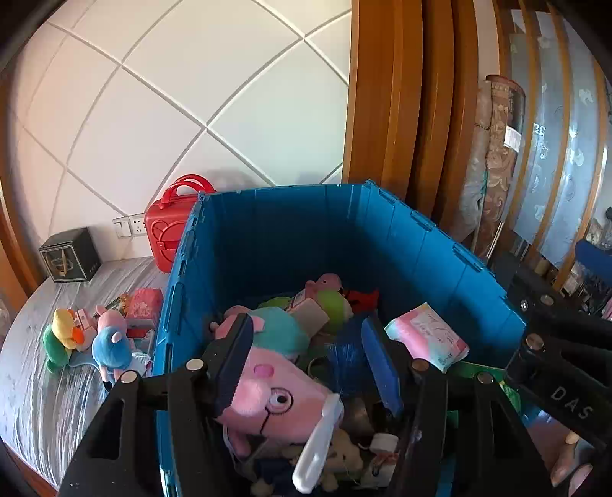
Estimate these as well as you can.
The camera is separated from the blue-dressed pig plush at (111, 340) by 12.5 inches.
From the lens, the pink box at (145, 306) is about 19.2 inches away.
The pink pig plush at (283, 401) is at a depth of 6.0 inches.
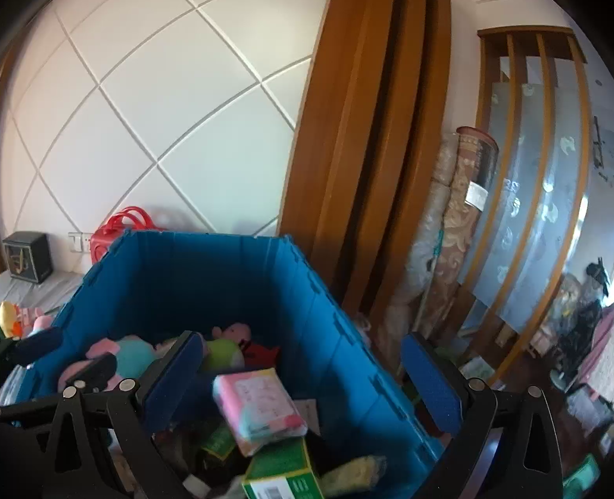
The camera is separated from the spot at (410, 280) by 34.4 inches.
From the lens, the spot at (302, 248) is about 30.4 inches away.
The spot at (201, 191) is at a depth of 27.9 inches.
